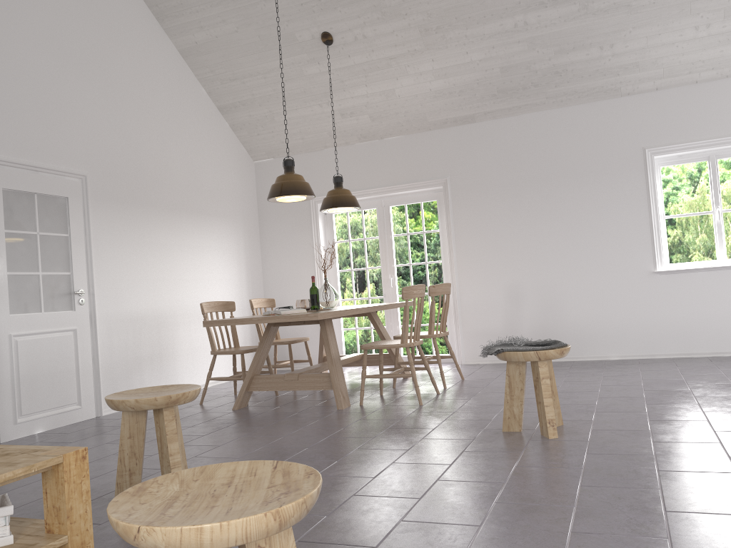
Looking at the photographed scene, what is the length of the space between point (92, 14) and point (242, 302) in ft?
11.1

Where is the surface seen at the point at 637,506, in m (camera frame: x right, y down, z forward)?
(1.00, 0.86, 2.32)

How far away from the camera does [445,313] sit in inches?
226

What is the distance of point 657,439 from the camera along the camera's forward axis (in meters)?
3.23

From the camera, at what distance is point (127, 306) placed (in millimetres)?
5767

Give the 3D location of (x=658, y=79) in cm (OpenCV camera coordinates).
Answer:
(285, -189, 615)

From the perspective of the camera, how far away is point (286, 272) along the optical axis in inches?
309

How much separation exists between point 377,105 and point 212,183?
204 cm

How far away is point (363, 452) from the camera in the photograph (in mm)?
3434

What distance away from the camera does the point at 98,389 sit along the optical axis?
17.6 feet

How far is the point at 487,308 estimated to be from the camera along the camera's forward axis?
22.6ft

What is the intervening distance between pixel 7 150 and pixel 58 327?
1.41 m

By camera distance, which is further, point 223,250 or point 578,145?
point 223,250

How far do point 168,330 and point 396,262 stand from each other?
273 cm

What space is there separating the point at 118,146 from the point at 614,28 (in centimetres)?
467

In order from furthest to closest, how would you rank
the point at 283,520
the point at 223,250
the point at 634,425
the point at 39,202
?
the point at 223,250 → the point at 39,202 → the point at 634,425 → the point at 283,520

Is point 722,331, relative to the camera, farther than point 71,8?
Yes

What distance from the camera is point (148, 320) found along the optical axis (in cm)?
601

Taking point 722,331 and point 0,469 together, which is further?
point 722,331

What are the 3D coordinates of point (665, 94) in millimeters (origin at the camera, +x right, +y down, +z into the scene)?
(2955, -1768, 6233)

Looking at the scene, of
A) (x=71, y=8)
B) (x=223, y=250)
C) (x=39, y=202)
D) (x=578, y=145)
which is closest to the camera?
(x=39, y=202)

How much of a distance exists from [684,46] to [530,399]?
3690 mm

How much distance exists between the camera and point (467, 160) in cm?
698
